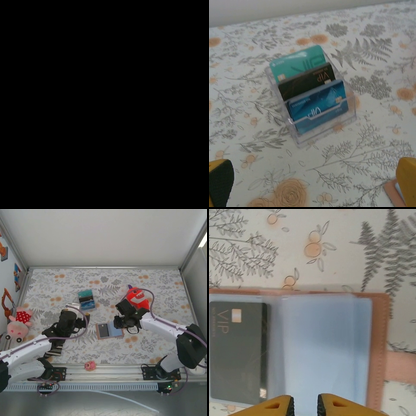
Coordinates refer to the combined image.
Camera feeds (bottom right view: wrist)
* **the dark VIP credit card located at (238,353) left/right of gripper:** Left.
* **fingertip plane to the card holder located at (294,356):** 7 cm.
* **the card holder located at (294,356) lateral offset:** Left 1 cm.
